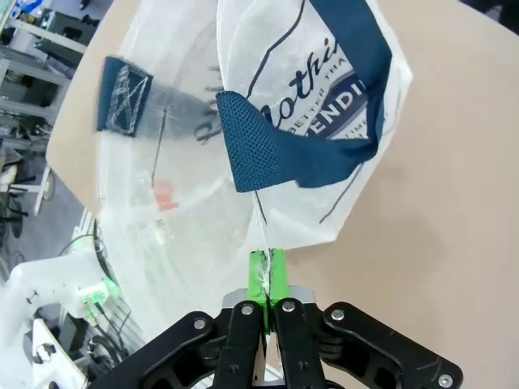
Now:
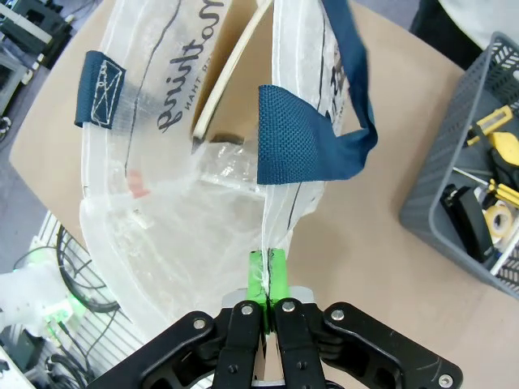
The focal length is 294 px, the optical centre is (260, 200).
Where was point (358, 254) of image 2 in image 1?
[352, 214]
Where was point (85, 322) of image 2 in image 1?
[121, 303]
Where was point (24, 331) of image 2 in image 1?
[67, 314]
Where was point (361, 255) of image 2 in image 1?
[356, 216]
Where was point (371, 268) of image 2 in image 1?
[368, 231]
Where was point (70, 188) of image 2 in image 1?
[91, 176]
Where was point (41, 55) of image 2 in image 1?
hidden
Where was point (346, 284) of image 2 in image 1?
[342, 249]
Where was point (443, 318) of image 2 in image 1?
[465, 293]
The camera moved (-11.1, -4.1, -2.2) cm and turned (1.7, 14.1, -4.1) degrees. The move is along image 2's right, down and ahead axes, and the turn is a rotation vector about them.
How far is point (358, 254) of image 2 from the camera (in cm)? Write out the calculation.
Same point in image 1: (352, 214)
Lens distortion: small
Corrected for the turn = (352, 214) rotated by (-1.7, -14.1, 4.1) degrees = (276, 226)
Parallax in x = 276 - 358 = -82 px
Pixels from centre = 276 - 260 = 16 px
Depth = (focal length · move right - pixels from centre · move ahead) / parallax = (294 · (-11.1) - 16 · (-2.2)) / (-82) = (-3263.4 - (-35.2)) / (-82) = -3228.2 / (-82) = 39.4 cm
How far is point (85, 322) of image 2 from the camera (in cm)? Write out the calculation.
Same point in image 1: (121, 303)
Lens distortion: too large to triangulate
Depth ≈ 57.1 cm
